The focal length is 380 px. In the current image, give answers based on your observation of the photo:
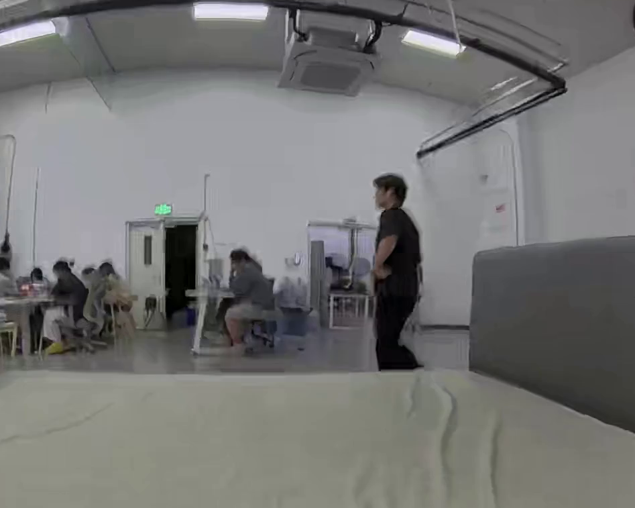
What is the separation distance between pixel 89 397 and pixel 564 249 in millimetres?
1519

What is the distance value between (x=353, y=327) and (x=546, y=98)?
5.300 m

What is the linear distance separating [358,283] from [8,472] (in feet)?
23.771

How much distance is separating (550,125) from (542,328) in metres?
7.974

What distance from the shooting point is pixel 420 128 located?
8088mm

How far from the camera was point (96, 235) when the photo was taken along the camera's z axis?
250.72 inches

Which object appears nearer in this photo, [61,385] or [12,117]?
[61,385]

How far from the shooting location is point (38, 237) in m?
6.043

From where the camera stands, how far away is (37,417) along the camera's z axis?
2.337 ft

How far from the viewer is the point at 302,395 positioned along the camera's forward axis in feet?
3.558

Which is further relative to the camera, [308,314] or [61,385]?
[308,314]

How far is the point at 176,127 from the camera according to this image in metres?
6.906

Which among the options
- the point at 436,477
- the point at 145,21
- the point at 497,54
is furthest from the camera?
the point at 145,21

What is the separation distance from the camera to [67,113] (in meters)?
6.359

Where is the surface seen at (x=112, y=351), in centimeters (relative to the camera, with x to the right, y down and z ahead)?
(-258.6, 116.1, 422.2)

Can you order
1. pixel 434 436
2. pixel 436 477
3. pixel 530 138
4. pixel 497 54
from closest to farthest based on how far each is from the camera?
pixel 436 477 < pixel 434 436 < pixel 497 54 < pixel 530 138

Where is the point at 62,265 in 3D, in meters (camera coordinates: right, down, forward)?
(-3.186, 0.005, 4.121)

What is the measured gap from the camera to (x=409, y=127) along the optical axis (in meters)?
8.035

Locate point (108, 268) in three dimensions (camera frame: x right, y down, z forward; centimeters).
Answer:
(-315.9, 10.6, 526.5)

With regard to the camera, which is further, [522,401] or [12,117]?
[12,117]

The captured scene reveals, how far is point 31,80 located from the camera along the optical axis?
19.765 ft

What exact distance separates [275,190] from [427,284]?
3.636 metres

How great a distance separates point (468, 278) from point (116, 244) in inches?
285.22
